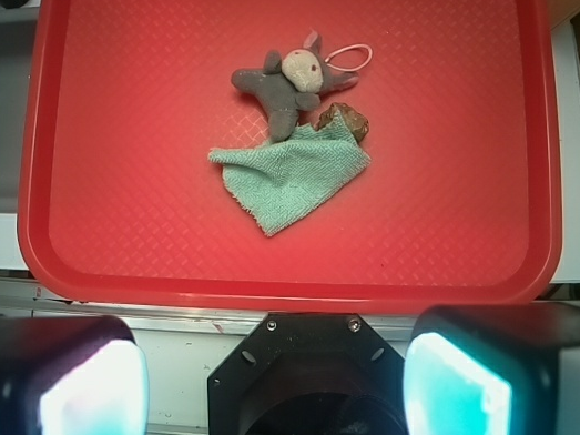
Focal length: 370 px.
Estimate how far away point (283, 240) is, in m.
0.279
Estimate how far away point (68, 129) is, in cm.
29.0
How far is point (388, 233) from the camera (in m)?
0.277
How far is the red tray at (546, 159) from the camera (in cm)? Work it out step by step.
Physical span ~ 41.2 cm
Opposite edges: (27, 121), (557, 128)
Apparent span = sqrt((557 - 27)**2 + (128 - 121)**2) = 530 px
Depth = focal length * physical span / apparent span = 370 * 41.2 / 530 = 28.8 cm
